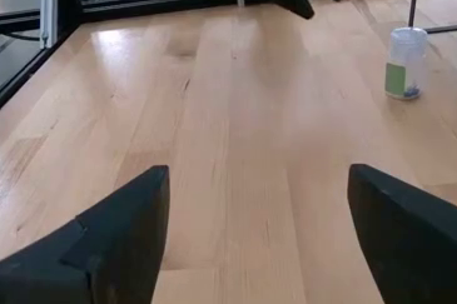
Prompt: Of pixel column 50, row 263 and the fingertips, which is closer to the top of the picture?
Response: the fingertips

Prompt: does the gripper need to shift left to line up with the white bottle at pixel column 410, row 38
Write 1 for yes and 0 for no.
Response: 0

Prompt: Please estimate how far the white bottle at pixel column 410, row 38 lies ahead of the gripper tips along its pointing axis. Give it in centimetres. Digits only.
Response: 26.8

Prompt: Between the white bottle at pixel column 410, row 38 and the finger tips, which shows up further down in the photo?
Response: the finger tips

